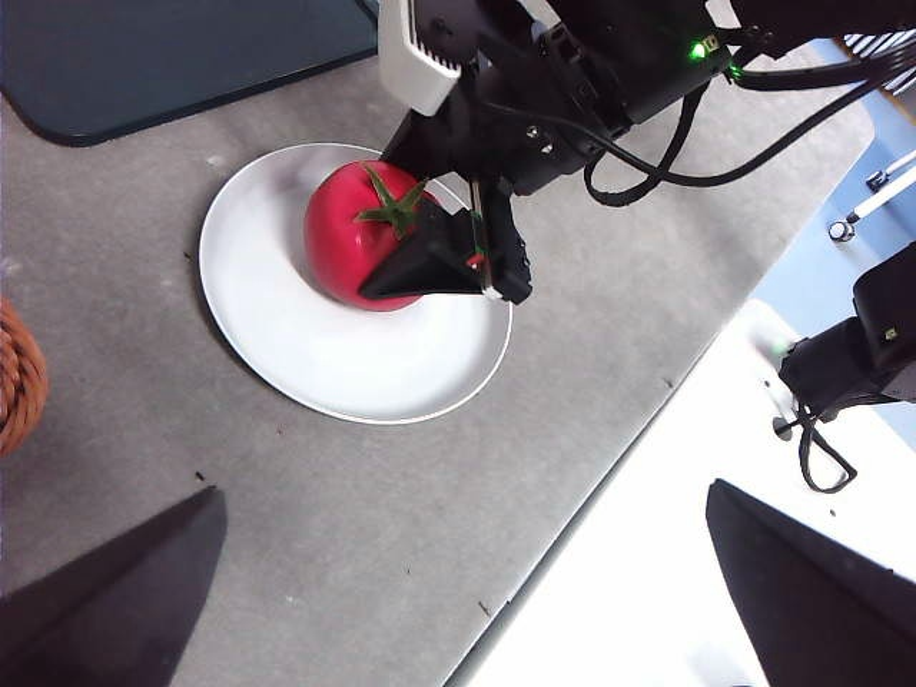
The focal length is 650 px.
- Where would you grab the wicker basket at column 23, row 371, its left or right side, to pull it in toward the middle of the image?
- right
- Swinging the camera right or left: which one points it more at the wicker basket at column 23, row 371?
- left
